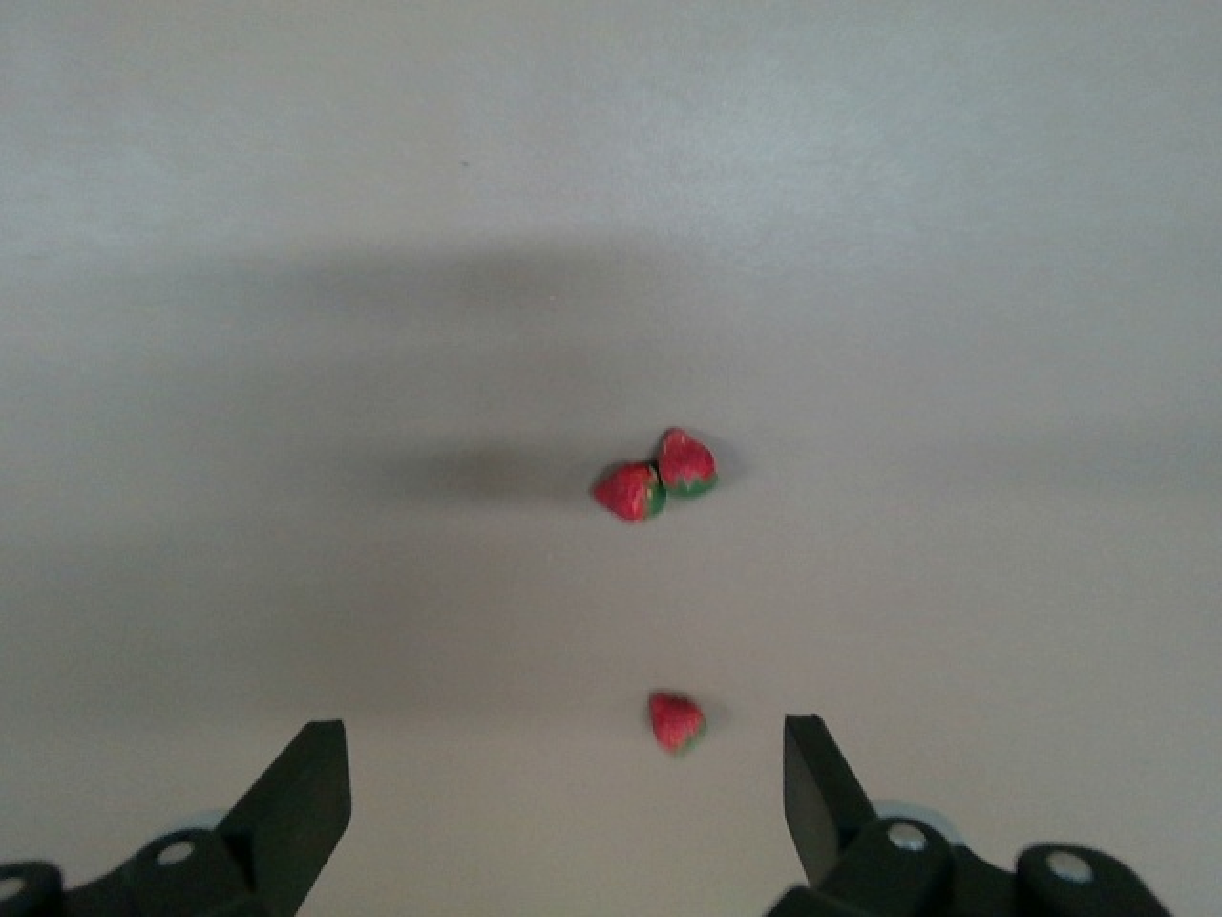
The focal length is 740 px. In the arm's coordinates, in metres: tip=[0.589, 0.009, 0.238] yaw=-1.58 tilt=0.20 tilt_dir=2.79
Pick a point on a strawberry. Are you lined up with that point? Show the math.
Strawberry: at (676, 715)
Going straight down, the gripper lands at: (622, 432)
Error right in the image ≈ 0.032 m
Error up in the image ≈ -0.173 m
Image right, in the arm's axes = (cos(yaw), sin(yaw)) = (cos(-1.58), sin(-1.58)) = (-0.009, -1.000)
Image up, in the arm's axes = (-sin(yaw), cos(yaw)) = (1.000, -0.009)
Move = error right × image right + error up × image up = 0.032 × (-0.009, -1.000) + (-0.173) × (1.000, -0.009) = (-0.173, -0.030) m
New position = tip + move = (0.589, 0.009) + (-0.173, -0.030) = (0.416, -0.021) m
Length of the move = √((-0.173)² + (-0.030)²) = 0.176 m
Lined up (within 0.02 m)? 0.176 ≥ 0.02, so no
